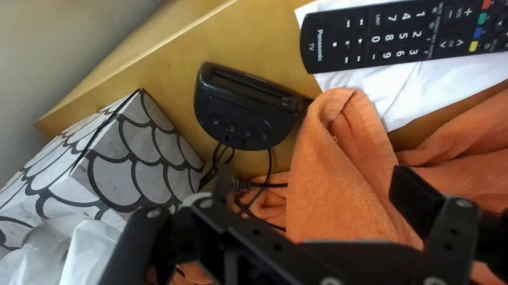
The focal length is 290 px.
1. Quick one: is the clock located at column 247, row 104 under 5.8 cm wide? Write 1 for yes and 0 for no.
0
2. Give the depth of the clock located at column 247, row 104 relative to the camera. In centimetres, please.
24.9 cm
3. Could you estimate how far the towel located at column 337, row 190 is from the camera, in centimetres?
26.6 cm
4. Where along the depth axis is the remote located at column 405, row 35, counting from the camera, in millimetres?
232 mm
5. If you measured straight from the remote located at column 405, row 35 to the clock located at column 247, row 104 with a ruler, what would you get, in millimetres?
137 mm
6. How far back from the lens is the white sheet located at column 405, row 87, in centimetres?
26.1 cm
